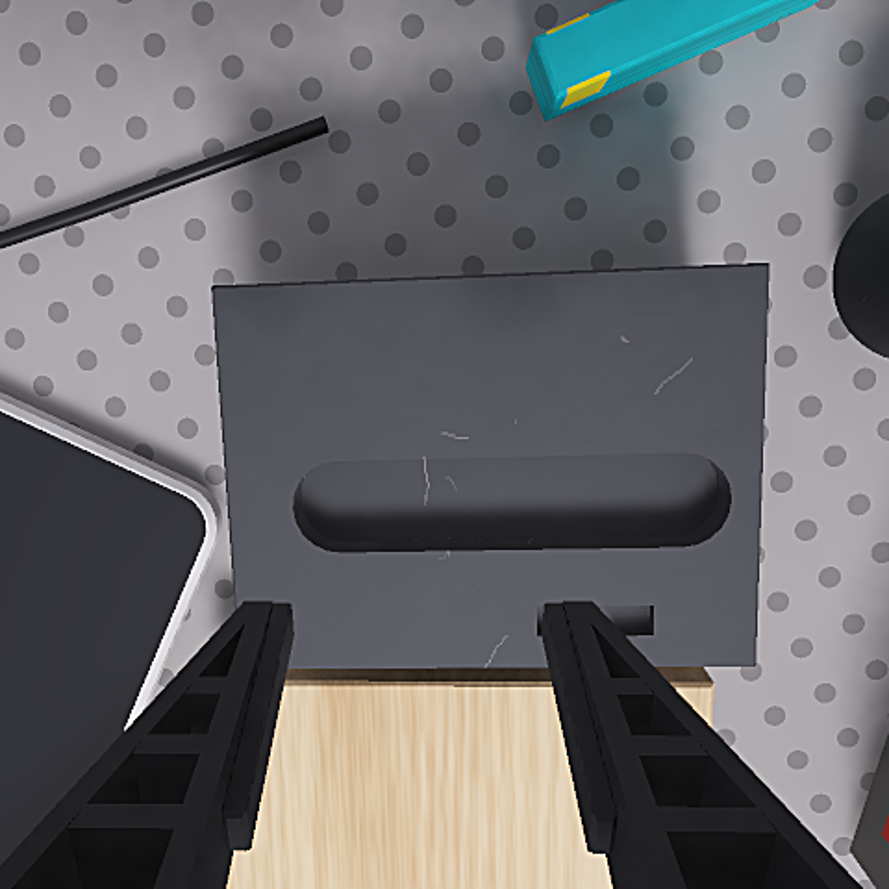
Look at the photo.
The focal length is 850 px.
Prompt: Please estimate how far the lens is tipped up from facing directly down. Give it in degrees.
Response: 10

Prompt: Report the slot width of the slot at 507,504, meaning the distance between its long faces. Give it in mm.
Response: 17

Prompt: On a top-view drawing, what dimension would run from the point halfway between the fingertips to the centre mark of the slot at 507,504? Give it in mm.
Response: 14

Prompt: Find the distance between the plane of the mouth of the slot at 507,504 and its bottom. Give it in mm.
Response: 7

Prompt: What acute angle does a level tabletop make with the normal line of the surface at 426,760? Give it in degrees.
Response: 90

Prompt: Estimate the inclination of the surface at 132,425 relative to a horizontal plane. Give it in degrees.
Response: 0

